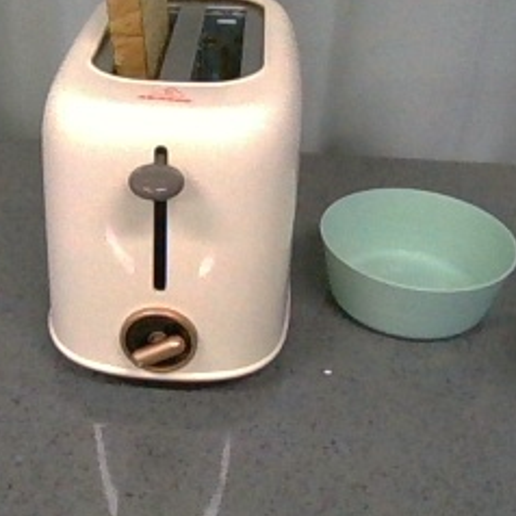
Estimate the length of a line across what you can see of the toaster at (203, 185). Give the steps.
Real size ~ 12.1 cm
Opposite edges: (44, 185), (295, 185)
Size in pixels = 295 - 44 = 251 px
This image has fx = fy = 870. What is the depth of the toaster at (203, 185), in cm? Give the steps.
Distance = focal length * real size / size in pixels = 870 * 12.1 / 251 = 41.9 cm
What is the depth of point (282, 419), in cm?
45.6
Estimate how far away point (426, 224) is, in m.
0.581
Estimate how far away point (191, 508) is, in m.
0.402
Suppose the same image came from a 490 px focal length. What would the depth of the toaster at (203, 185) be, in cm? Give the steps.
Distance = focal length * real size / size in pixels = 490 * 12.1 / 251 = 23.6 cm
